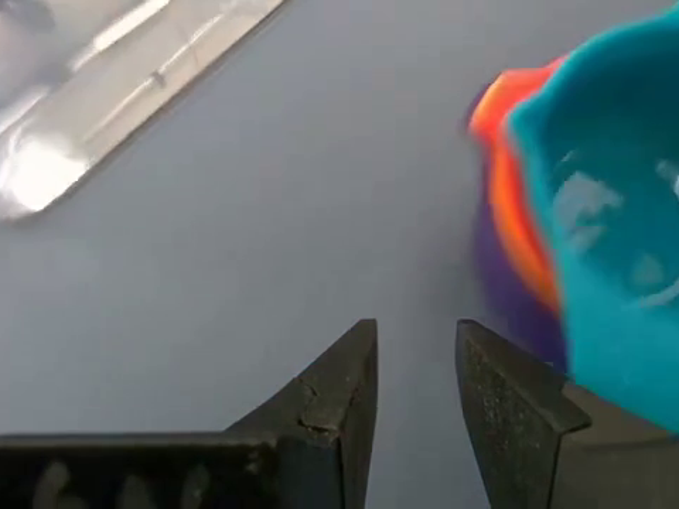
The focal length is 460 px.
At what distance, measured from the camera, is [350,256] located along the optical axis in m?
0.156

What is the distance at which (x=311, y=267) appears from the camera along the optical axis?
0.509 ft

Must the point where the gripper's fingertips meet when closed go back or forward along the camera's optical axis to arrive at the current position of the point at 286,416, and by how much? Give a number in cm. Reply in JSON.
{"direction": "back", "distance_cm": 4.6}

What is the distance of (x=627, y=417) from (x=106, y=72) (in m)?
0.229

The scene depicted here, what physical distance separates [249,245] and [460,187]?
78 millimetres

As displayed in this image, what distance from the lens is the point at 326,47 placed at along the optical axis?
0.670 feet

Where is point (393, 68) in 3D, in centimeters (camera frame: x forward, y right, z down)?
(19.5, 2.3, -7.9)

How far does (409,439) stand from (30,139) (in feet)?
0.613

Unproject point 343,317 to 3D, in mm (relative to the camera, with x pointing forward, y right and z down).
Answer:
(146, 1, 20)

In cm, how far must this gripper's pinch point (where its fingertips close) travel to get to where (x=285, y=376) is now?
5.0

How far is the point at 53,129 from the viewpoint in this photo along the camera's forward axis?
19.6cm

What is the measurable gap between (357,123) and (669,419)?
0.473 feet

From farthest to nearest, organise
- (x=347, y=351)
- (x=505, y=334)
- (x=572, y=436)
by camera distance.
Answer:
(x=505, y=334) → (x=347, y=351) → (x=572, y=436)

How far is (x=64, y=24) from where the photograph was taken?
22.6 centimetres

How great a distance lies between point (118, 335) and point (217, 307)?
3.2 cm

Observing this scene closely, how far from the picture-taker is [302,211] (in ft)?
0.545

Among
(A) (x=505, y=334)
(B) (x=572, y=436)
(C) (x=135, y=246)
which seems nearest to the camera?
(B) (x=572, y=436)

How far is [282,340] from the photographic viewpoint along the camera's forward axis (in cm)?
14.5

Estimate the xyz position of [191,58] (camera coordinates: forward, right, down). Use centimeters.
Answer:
(20.8, -6.5, -8.6)

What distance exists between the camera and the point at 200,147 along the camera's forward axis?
18.4 centimetres

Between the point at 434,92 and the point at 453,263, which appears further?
the point at 434,92

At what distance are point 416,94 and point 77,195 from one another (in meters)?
0.137

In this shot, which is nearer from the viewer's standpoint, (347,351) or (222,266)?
(347,351)

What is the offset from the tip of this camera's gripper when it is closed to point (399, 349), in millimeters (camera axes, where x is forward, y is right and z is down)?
(31, 0, 9)

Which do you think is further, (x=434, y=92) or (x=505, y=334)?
(x=434, y=92)

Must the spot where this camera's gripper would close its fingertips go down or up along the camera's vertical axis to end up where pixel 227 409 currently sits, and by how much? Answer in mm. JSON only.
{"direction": "down", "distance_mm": 25}

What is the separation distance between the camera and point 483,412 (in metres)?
0.083
